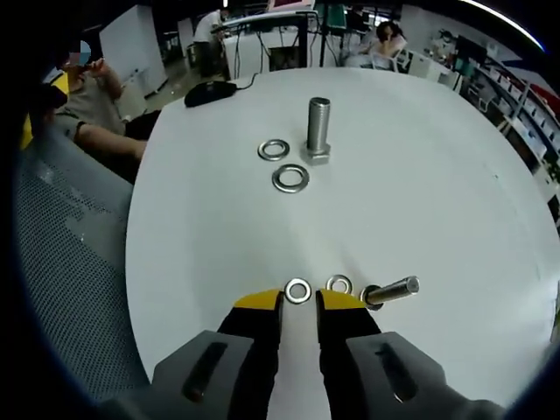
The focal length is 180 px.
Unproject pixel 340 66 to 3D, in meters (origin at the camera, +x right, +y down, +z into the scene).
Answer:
(0.510, -1.544, 1.516)

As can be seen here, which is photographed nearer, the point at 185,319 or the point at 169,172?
the point at 185,319

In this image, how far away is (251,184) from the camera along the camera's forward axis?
0.585ft

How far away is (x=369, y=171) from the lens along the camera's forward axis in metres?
0.187

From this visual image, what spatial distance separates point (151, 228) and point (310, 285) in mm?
167

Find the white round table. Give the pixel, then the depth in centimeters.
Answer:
(437, 192), 17.2 centimeters

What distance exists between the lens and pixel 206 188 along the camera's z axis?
0.582 feet

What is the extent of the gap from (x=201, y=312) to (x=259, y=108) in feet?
0.943

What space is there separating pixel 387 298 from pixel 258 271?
0.304 feet

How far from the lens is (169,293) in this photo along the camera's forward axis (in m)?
0.119

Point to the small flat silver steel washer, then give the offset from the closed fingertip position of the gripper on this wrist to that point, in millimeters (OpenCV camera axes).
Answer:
[297,290], offset (-8, 4, -2)

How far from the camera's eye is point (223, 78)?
2354 millimetres

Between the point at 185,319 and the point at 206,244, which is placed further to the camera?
the point at 206,244

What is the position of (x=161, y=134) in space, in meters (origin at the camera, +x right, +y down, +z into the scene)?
(-0.238, -0.134, 0.250)

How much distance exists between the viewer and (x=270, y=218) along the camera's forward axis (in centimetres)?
15.8

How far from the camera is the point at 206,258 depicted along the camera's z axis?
138 millimetres

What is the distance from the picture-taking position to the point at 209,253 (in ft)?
0.462

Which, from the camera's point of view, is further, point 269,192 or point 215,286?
point 269,192

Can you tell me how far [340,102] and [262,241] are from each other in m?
0.268
